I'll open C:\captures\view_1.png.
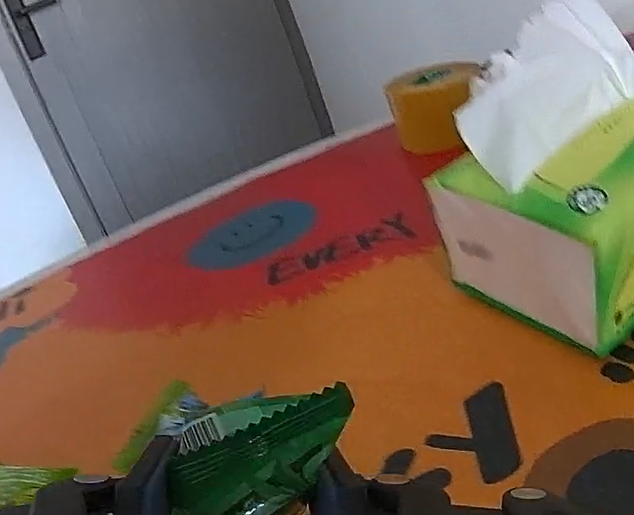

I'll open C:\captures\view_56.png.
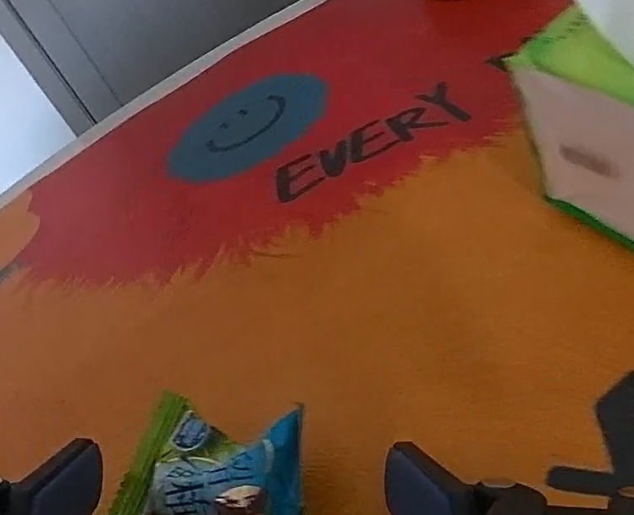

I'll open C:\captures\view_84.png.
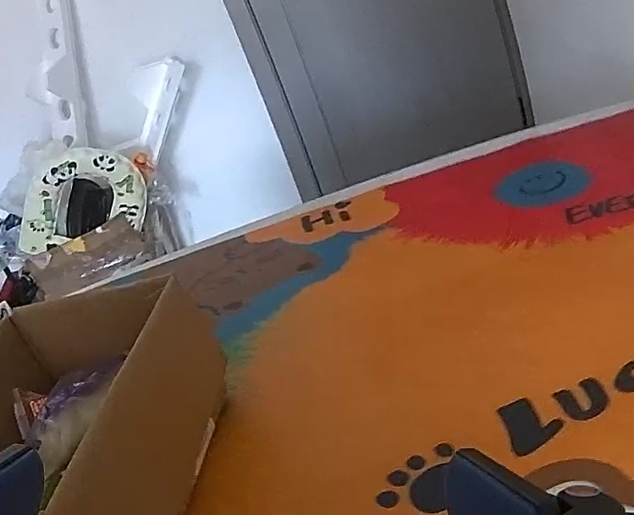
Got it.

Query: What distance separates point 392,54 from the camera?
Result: 1.987 m
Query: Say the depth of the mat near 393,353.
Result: 0.429 m
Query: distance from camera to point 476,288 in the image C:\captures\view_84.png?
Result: 0.463 m
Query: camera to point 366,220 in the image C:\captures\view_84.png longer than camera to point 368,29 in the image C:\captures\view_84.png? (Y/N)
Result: N
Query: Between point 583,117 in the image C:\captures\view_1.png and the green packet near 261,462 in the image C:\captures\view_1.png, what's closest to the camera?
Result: the green packet near 261,462 in the image C:\captures\view_1.png
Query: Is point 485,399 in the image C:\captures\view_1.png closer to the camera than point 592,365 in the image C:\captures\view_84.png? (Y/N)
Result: Y
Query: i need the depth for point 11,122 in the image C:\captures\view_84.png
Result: 1.931 m
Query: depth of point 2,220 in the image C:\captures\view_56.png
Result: 0.393 m
